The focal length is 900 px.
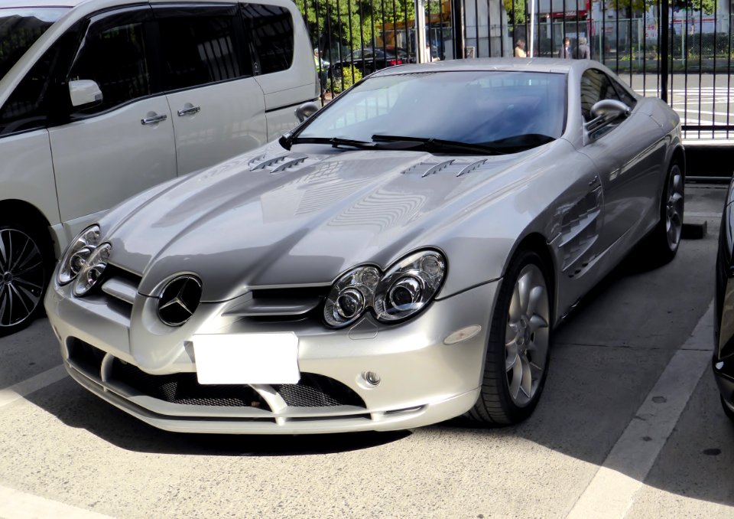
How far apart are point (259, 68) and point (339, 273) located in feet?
12.9

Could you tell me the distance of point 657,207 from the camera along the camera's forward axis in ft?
17.0

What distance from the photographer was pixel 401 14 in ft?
76.3

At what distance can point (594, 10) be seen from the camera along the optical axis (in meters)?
27.9

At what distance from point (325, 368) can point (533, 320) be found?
38.7 inches

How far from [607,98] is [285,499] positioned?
324 centimetres

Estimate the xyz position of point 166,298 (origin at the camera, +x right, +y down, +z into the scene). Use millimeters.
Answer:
(-714, 140, 3191)

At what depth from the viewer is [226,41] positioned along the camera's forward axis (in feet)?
20.9

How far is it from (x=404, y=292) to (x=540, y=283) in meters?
0.76

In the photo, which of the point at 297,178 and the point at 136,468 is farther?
the point at 297,178

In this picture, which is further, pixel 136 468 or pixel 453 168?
pixel 453 168

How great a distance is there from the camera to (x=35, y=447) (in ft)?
11.3

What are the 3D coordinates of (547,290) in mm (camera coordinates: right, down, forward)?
(722, 124, 3584)

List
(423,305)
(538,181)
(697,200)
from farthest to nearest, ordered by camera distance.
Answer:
(697,200) > (538,181) > (423,305)

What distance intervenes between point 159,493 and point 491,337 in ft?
4.08

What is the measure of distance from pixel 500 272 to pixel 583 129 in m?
1.48

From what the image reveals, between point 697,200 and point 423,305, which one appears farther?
point 697,200

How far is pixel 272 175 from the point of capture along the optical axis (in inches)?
160

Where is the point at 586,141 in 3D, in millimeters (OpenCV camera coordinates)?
(1037, -556, 4250)

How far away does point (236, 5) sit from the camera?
21.3ft

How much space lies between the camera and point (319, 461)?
10.5 ft

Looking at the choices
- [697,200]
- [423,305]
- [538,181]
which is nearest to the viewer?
[423,305]

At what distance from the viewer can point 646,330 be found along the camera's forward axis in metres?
4.42
